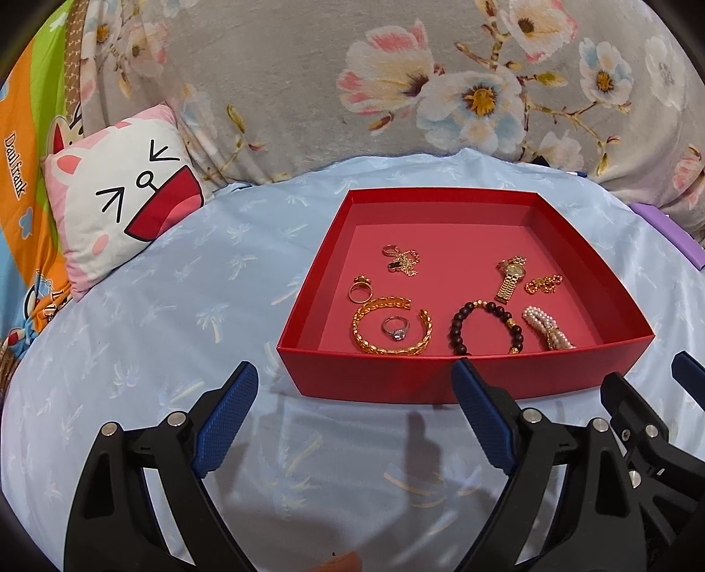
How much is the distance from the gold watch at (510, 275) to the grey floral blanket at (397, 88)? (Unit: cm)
38.7 centimetres
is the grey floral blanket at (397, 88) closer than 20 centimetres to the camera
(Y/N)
N
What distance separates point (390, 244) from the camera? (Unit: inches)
11.5 inches
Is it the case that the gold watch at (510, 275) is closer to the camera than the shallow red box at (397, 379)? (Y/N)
N
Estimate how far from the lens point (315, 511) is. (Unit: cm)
10.1 centimetres
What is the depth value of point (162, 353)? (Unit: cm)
19.6 centimetres
